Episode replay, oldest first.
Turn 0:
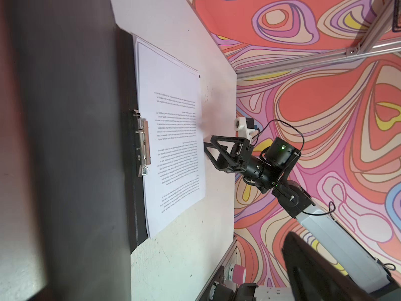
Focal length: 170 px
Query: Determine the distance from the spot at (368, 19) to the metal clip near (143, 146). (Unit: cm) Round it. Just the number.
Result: 72
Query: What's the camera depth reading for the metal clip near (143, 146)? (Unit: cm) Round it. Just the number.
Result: 28
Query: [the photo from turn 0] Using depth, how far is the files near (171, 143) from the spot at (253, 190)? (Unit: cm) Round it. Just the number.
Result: 56
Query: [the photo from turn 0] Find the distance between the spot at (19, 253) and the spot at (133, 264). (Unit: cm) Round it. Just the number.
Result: 15
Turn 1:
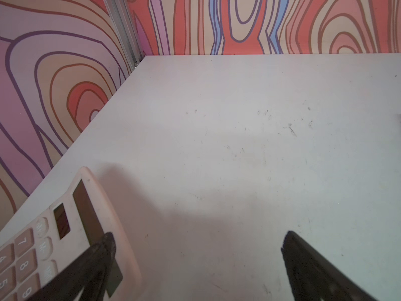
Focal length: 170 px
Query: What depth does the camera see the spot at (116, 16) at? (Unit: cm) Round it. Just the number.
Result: 36
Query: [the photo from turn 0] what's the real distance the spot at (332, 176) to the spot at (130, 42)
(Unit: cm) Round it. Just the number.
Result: 76
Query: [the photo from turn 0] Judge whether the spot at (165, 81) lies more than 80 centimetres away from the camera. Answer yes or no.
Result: no
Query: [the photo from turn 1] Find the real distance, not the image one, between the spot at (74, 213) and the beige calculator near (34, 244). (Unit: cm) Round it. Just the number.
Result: 4
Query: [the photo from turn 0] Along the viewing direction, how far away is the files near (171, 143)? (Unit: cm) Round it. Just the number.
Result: 35
